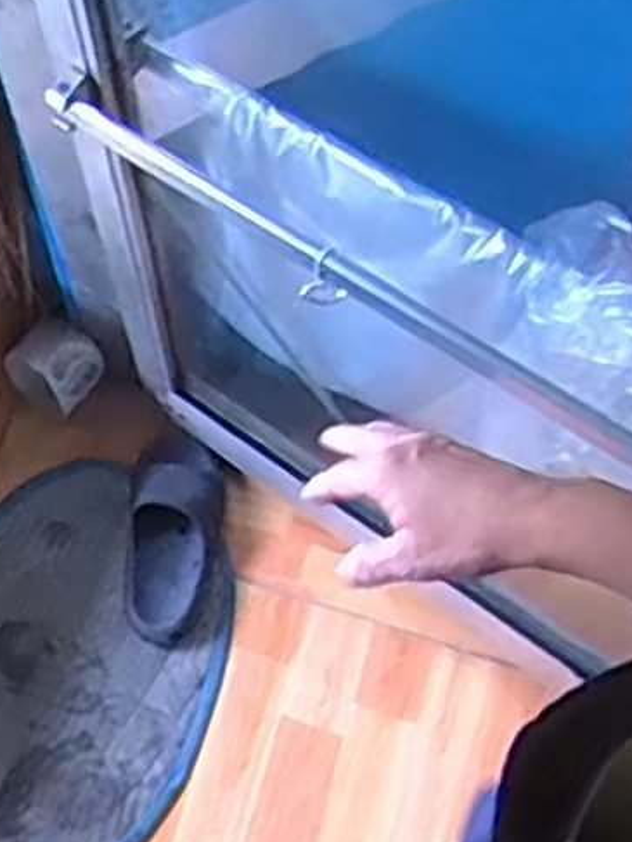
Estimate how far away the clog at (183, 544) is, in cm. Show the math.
Endpoints: (179, 441), (174, 644)
Real size ~ 26.2 cm
Size in pixels = sqrt((179 - 174)**2 + (644 - 441)**2) = 203 px
Focal length ~ 1110 px
Depth = focal length * real size / size in pixels = 1110 * 26.2 / 203 = 143.3 cm
